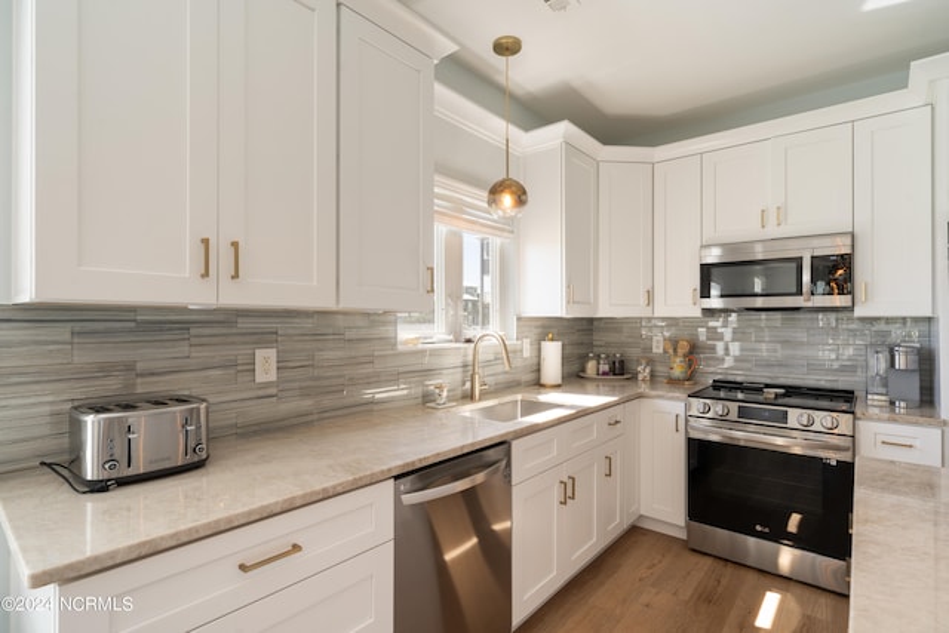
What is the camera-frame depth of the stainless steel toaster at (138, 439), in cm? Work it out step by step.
Edges: (68, 443), (209, 430)
Physical size across the view ≈ 34.9 cm
Size in the image = √((209 − 68)² + (443 − 430)²) = 142 px
Focal length ≈ 480 px
Distance from the camera = focal length × physical size ÷ size in the image = 480 × 34.9 ÷ 142 = 118.0 cm
